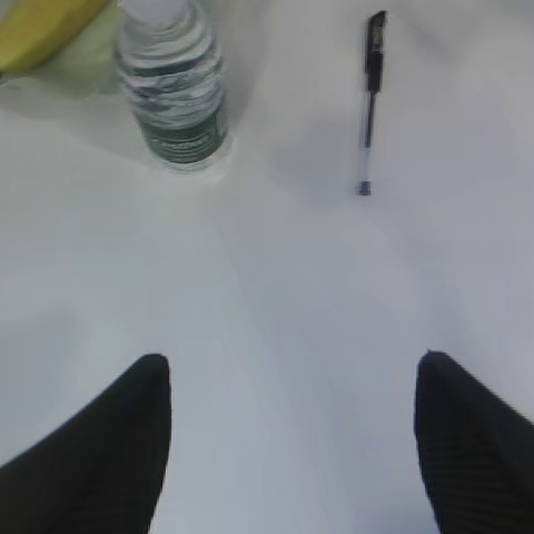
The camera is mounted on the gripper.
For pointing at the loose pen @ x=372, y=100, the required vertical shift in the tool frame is up.
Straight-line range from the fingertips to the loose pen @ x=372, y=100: 333 mm.
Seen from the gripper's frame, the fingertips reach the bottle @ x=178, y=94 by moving 60 mm to the left, 45 mm up and 201 mm forward.
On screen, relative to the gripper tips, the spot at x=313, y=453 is lower.
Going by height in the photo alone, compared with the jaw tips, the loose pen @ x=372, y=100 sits higher.
